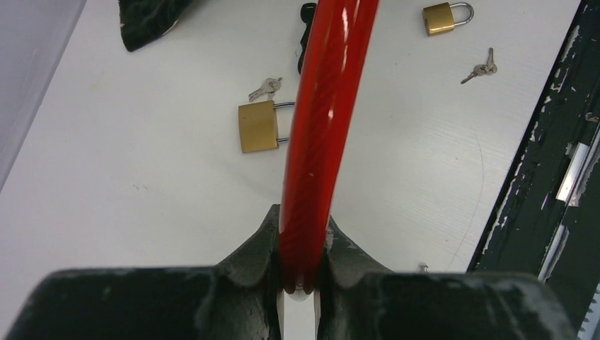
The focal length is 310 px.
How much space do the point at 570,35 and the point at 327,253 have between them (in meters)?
0.452

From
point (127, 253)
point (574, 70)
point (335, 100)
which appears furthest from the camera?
point (127, 253)

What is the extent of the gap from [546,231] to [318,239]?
37.5cm

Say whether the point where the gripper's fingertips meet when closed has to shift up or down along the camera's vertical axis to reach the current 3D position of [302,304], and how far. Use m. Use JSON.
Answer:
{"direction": "down", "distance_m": 0.153}

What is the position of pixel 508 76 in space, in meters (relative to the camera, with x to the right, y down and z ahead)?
(0.249, -0.115, 0.370)

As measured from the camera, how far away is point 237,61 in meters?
0.448

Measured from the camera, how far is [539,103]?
0.360m

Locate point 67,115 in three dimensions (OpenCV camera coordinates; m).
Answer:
(-0.395, -0.093, 0.503)

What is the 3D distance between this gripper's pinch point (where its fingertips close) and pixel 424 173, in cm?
27.6

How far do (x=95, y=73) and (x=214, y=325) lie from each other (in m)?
0.598

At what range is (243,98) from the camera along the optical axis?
0.440 meters

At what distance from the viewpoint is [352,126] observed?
0.403m

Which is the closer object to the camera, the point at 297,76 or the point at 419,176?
the point at 419,176

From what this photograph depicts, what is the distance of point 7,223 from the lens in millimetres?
505

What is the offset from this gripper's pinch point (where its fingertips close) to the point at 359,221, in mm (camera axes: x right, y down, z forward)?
(71, 45, 240)

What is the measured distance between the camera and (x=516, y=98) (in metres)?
0.366

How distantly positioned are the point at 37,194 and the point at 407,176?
1.913 ft

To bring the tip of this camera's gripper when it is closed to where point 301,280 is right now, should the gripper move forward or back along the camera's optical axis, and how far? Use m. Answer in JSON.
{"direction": "back", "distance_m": 0.057}

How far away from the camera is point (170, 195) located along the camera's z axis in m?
0.448

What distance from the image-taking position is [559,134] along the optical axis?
0.351 m

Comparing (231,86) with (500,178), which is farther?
(231,86)

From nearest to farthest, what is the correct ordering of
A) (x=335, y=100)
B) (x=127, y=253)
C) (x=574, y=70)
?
(x=335, y=100) → (x=574, y=70) → (x=127, y=253)

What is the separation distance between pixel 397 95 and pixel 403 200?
13.6cm

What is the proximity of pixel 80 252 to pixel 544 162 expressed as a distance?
652 millimetres

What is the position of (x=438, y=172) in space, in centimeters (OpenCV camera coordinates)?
(16.5, 0.2, 37.6)

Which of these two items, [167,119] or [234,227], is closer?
[234,227]

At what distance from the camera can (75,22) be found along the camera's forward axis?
0.525 metres
